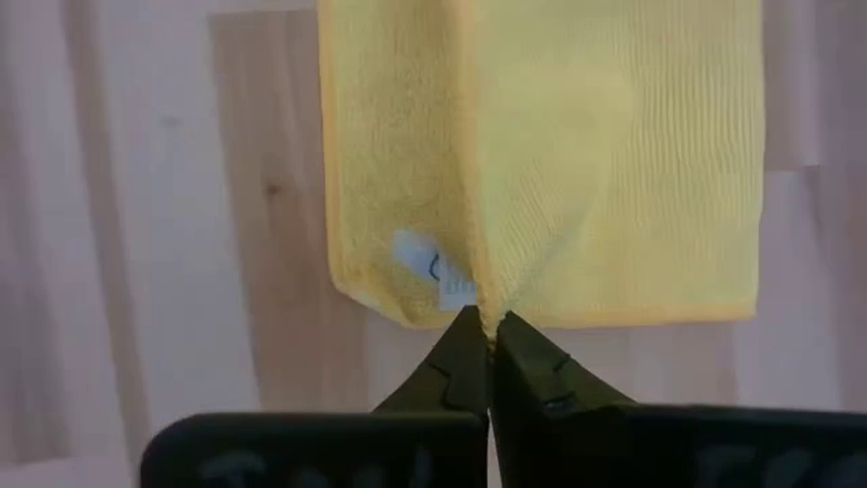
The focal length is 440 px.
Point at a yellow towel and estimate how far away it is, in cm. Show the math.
Position in the image: (546, 122)
Endpoints: (325, 163), (760, 163)
Size in pixels = 760 - 325 = 435 px
Physical size ≈ 14.9 cm
Distance = focal length × physical size / size in pixels = 440 × 14.9 / 435 = 15.1 cm
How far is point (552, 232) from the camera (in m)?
0.139
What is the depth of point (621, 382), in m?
0.163
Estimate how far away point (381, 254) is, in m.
0.142
